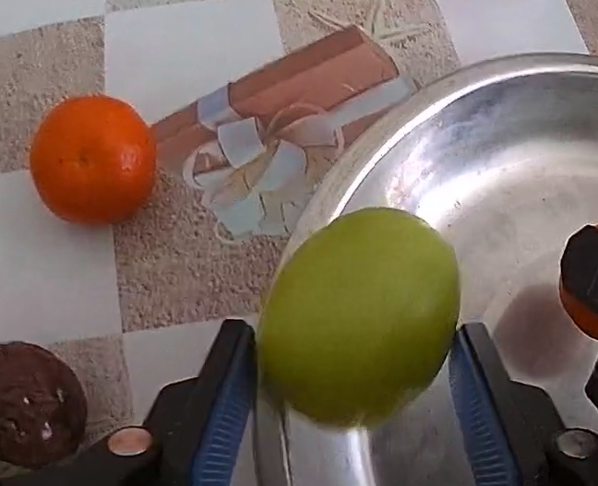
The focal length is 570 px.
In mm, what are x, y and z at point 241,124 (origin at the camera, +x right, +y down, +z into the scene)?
(-20, -40, 190)

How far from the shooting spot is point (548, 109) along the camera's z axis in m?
0.179

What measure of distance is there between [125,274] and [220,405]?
93 mm

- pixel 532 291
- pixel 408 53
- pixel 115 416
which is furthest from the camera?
pixel 408 53

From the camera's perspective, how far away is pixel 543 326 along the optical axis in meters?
0.171

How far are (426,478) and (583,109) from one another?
13.6cm

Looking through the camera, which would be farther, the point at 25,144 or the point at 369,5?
the point at 369,5

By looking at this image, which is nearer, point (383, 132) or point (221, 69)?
point (383, 132)

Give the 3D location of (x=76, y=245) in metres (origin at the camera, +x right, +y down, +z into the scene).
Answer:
(-0.071, 0.002, 0.172)

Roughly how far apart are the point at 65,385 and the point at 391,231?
3.59 inches

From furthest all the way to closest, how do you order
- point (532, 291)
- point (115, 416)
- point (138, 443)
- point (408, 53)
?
1. point (408, 53)
2. point (532, 291)
3. point (115, 416)
4. point (138, 443)

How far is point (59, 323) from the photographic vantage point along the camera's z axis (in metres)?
0.162

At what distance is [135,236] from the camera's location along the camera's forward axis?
175 millimetres

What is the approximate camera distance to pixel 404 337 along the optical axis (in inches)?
3.94

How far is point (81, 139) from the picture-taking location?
149mm

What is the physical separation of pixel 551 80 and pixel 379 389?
0.420ft

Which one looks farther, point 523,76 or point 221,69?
point 221,69

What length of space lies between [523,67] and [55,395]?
169mm

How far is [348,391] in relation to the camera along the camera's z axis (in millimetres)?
101

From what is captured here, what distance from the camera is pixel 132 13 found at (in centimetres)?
20.2

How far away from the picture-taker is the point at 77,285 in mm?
167

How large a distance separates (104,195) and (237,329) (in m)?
0.067

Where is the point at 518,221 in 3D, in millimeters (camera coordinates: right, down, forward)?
(74, -6, 183)
